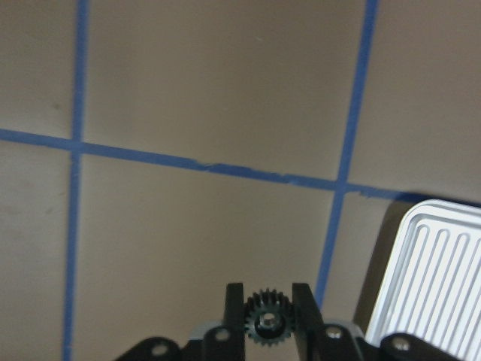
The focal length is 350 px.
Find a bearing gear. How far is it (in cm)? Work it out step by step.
Position in the image: (267, 302)
Edge pixels: (269, 290), (269, 345)
Apparent size = 345 − 290 = 55 px
True size ≈ 2.4 cm
Distance from the camera = focal length × true size ÷ apparent size = 350 × 2.4 ÷ 55 = 15.3 cm
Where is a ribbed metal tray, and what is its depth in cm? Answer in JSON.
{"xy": [428, 300], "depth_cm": 37.1}
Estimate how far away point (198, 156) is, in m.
0.338
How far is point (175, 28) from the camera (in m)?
0.312
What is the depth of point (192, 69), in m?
0.320
